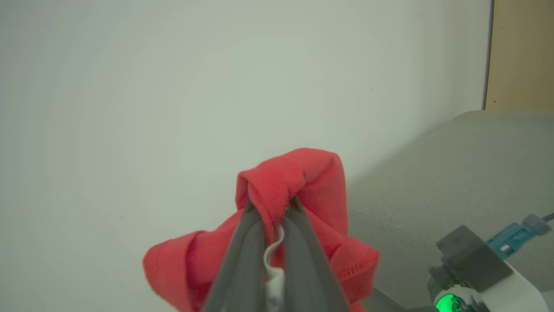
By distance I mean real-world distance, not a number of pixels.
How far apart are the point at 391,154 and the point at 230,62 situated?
31.13 inches

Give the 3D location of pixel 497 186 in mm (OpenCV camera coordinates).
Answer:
(530, 86, 480)

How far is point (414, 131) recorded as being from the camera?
99.8 centimetres

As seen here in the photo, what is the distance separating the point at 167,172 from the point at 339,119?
21.33 inches

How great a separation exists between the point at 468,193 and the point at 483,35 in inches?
51.50

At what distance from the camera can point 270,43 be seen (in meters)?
0.52

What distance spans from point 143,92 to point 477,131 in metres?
1.08

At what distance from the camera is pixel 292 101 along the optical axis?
0.60 metres

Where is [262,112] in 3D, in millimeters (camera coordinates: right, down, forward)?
(-38, -101, 556)

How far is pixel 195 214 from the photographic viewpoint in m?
0.52

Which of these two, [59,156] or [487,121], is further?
[487,121]

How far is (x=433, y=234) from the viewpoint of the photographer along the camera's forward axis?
0.43 m

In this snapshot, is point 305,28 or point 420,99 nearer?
point 305,28

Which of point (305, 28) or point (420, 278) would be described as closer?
point (420, 278)

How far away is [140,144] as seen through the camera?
42.4 cm

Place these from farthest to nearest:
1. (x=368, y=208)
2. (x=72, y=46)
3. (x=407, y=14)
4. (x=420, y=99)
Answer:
(x=420, y=99)
(x=407, y=14)
(x=368, y=208)
(x=72, y=46)

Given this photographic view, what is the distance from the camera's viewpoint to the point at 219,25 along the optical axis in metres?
0.45

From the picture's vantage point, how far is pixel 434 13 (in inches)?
34.61

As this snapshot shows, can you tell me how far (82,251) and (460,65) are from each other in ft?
5.71

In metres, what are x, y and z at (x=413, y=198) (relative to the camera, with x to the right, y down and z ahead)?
(0.343, 0.120, 0.523)

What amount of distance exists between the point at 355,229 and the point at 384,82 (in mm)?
561

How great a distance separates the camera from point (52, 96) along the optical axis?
33.5 centimetres

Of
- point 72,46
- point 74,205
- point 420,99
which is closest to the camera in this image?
point 72,46
